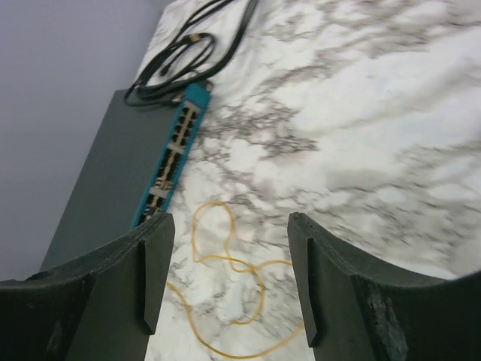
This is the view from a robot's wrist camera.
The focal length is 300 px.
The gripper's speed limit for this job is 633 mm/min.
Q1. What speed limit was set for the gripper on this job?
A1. 633 mm/min

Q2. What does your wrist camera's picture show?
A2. Two black gripper fingers are above a white and grey marbled surface with a loose yellow-orange cord on it, a dark flat object with a blue strip along its edge, and a black cable at the top.

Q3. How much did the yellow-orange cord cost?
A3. Can't tell from the photo.

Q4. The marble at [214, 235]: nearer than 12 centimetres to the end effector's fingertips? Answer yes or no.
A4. no

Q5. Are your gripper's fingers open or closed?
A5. They are open, with a gap between them.

